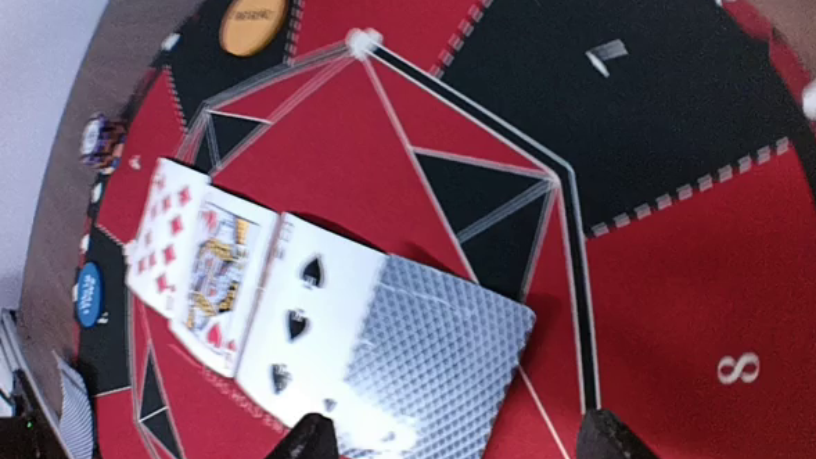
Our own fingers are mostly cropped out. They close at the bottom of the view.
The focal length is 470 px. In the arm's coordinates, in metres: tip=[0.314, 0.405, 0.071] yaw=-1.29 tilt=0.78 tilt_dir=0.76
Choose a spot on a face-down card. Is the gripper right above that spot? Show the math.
Face-down card: pixel (430, 390)
Going straight down, the gripper lands at: (533, 390)
Gap right in the picture: about -0.035 m
Gap up in the picture: about 0.000 m
Picture right, in the arm's axes = (cos(yaw), sin(yaw)) = (cos(-1.29), sin(-1.29)) = (0.277, -0.961)
Picture up, in the arm's axes = (-sin(yaw), cos(yaw)) = (0.961, 0.277)
Move = gap right * picture right + gap up * picture up = -0.035 * (0.277, -0.961) + 0.000 * (0.961, 0.277) = (-0.010, 0.034) m
Goal = tip + move = (0.314, 0.405) + (-0.010, 0.034) = (0.304, 0.439) m
Length of the move = sqrt((-0.010)^2 + 0.034^2) = 0.035 m
Lined up (within 0.02 m)? 0.035 >= 0.02, so no
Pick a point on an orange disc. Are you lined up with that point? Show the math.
Orange disc: pixel (255, 18)
Going straight down, the gripper lands at: (533, 390)
Gap right in the picture: about -0.146 m
Gap up in the picture: about 0.187 m
Picture right, in the arm's axes = (cos(yaw), sin(yaw)) = (cos(-1.29), sin(-1.29)) = (0.277, -0.961)
Picture up, in the arm's axes = (-sin(yaw), cos(yaw)) = (0.961, 0.277)
Move = gap right * picture right + gap up * picture up = -0.146 * (0.277, -0.961) + 0.187 * (0.961, 0.277) = (0.139, 0.192) m
Goal = tip + move = (0.314, 0.405) + (0.139, 0.192) = (0.453, 0.597) m
Length of the move = sqrt(0.139^2 + 0.192^2) = 0.237 m
Lined up (within 0.02 m)? 0.237 >= 0.02, so no
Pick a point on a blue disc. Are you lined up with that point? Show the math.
Blue disc: pixel (92, 293)
Going straight down, the gripper lands at: (533, 390)
Gap right in the picture: about -0.314 m
Gap up in the picture: about 0.027 m
Picture right, in the arm's axes = (cos(yaw), sin(yaw)) = (cos(-1.29), sin(-1.29)) = (0.277, -0.961)
Picture up, in the arm's axes = (-sin(yaw), cos(yaw)) = (0.961, 0.277)
Move = gap right * picture right + gap up * picture up = -0.314 * (0.277, -0.961) + 0.027 * (0.961, 0.277) = (-0.061, 0.309) m
Goal = tip + move = (0.314, 0.405) + (-0.061, 0.309) = (0.253, 0.714) m
Length of the move = sqrt((-0.061)^2 + 0.309^2) = 0.315 m
Lined up (within 0.02 m)? 0.315 >= 0.02, so no
